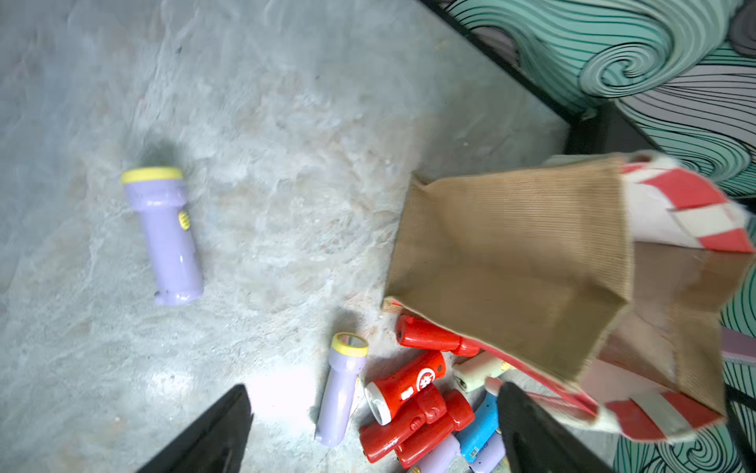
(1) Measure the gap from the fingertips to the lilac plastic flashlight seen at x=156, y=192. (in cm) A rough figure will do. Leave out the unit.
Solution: 26
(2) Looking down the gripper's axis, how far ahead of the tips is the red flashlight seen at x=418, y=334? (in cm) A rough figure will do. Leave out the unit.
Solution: 20
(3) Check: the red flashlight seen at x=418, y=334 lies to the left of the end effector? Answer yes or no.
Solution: No
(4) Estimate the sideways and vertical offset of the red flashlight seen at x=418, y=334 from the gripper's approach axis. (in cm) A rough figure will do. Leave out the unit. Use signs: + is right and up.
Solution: [6, -17]
